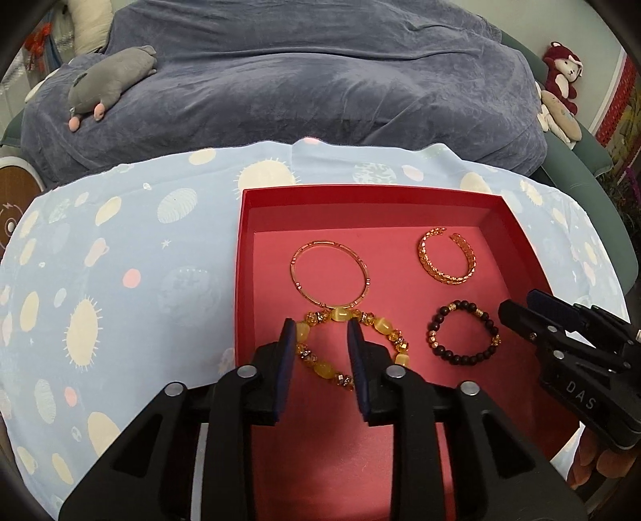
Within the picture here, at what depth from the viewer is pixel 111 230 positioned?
18.8 centimetres

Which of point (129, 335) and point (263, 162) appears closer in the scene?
point (129, 335)

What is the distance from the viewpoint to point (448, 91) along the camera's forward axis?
25.01 inches

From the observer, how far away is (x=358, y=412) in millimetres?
135

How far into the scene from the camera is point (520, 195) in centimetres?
29.3

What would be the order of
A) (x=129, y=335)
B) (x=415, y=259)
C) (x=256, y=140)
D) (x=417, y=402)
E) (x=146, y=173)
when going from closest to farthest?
(x=417, y=402) → (x=129, y=335) → (x=415, y=259) → (x=146, y=173) → (x=256, y=140)

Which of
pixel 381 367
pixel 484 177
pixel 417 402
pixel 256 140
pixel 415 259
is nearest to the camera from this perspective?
pixel 417 402

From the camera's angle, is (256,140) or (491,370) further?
(256,140)

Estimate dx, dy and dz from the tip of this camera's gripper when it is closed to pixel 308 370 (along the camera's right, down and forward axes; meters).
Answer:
(-0.008, 0.036, 0.017)

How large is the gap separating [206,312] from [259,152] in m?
0.189

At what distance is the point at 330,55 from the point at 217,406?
1.025 m

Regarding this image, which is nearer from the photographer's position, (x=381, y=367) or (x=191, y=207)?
(x=381, y=367)

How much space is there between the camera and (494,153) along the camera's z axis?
707 millimetres

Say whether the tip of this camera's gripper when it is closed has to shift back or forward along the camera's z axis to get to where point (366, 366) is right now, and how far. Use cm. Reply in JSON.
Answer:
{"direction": "back", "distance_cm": 4.7}

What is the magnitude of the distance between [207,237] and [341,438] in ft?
0.608

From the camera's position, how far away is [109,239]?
0.596 feet

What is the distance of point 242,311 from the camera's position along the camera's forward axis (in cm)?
12.7

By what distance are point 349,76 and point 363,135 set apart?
0.638ft

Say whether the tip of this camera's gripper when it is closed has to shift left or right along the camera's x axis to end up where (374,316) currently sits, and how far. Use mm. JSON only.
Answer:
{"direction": "right", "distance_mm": 38}

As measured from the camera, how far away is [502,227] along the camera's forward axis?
196 mm

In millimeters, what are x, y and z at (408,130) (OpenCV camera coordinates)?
(270, -401, 655)

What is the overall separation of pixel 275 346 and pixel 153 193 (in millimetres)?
232

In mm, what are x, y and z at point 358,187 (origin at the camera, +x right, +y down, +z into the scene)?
(27, -53, 175)

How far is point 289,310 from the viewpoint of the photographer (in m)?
0.168

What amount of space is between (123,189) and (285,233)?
221 millimetres

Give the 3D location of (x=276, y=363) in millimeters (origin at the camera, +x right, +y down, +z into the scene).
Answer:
(-16, 38, 85)

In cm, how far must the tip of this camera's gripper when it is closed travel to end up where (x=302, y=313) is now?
4.0
